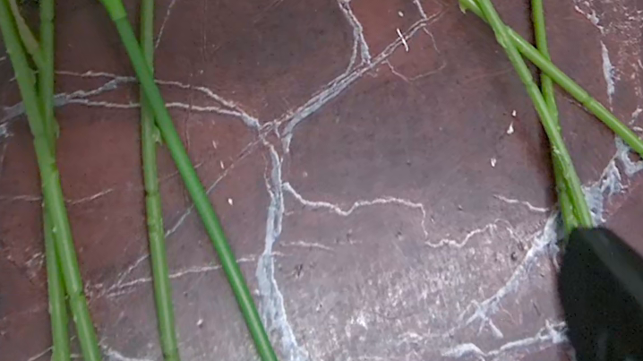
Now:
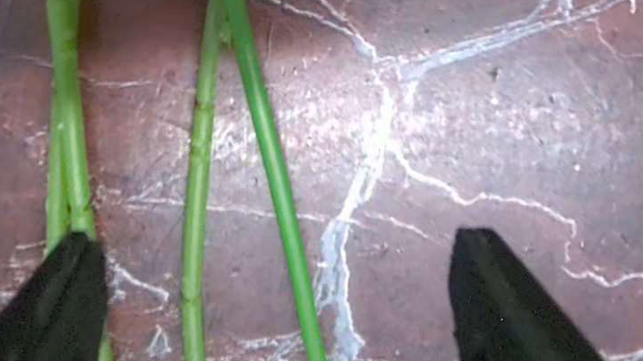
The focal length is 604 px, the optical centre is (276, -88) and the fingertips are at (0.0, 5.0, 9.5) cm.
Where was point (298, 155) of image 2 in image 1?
[225, 212]
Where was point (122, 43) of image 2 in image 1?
[87, 165]
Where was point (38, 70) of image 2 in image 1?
[29, 205]
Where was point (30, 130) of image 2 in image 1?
[28, 254]
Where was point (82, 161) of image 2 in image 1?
[73, 257]
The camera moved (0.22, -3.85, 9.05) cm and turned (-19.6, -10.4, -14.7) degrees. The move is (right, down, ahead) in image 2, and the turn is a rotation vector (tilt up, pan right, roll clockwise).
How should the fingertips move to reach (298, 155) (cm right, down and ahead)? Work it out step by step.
Same point in image 1: (225, 212)
Lens distortion: small
Without the rotation = (225, 212) rotated by (19.6, 10.4, 14.7) degrees = (292, -22)
Parallax in y = -22 - 155 = -177 px
Pixels from centre = -22 - (-88) = 66 px
Depth = (focal length * move down - pixels from centre * move ahead) / parallax = (604 * (-3.85) - 66 * 9.05) / (-177) = (-2325.4 - 597.3) / (-177) = -2922.7 / (-177) = 16.5 cm
Right of the camera ≈ 0.6 cm
Down from the camera ≈ 6.3 cm
From the fingertips = (right, down, depth) - fingertips = (0.6, 6.3, 16.5) - (0.0, 5.0, 9.5) = (0.6, 1.3, 7.0) cm
If I closed now, would that point be between the fingertips? no
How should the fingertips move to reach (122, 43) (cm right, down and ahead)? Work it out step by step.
Same point in image 1: (87, 165)
Lens distortion: small, but non-square pixels can throw off triangulation
Depth ≈ 15.2 cm
Right of the camera ≈ -3.9 cm
Down from the camera ≈ 3.1 cm
From the fingertips = (right, down, depth) - fingertips = (-3.9, 3.1, 15.2) - (0.0, 5.0, 9.5) = (-3.9, -1.9, 5.7) cm
If I closed now, would that point be between the fingertips? no
